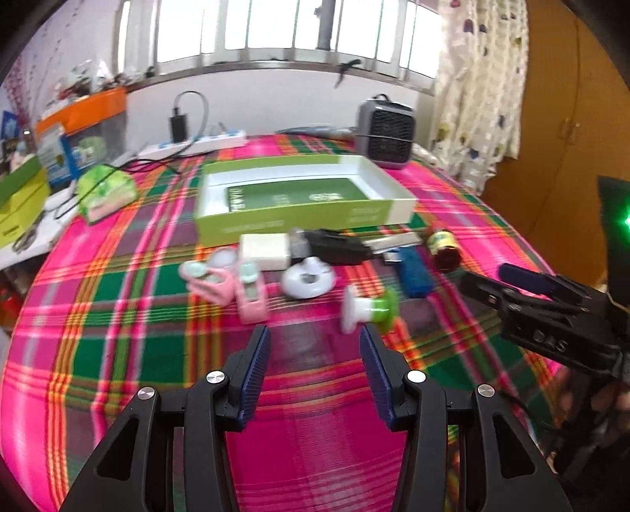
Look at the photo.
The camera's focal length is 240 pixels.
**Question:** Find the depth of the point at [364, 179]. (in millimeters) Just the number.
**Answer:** 358

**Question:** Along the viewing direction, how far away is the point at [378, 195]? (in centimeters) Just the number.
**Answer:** 33

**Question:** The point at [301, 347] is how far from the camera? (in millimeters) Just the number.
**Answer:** 155

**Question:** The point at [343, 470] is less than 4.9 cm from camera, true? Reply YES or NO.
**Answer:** NO

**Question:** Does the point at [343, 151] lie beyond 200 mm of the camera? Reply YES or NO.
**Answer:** YES

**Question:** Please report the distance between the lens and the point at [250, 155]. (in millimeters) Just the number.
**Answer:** 423

